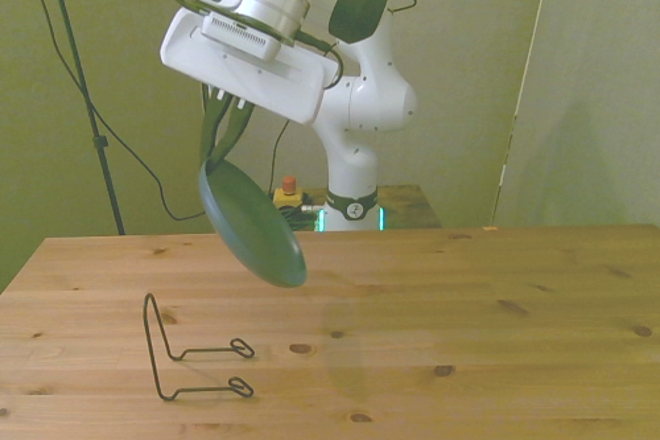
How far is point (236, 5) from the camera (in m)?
0.569
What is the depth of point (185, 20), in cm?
59.9
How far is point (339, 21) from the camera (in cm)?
65.4
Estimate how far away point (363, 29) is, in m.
0.664
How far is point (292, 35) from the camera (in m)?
0.588
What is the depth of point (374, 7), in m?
0.642
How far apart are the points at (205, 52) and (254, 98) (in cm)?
7.9
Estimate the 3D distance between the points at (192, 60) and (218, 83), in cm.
4.2
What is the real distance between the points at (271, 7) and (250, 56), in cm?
5.9
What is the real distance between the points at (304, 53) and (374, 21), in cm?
13.7
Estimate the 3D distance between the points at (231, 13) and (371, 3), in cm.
18.3
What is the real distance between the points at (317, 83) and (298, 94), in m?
0.024
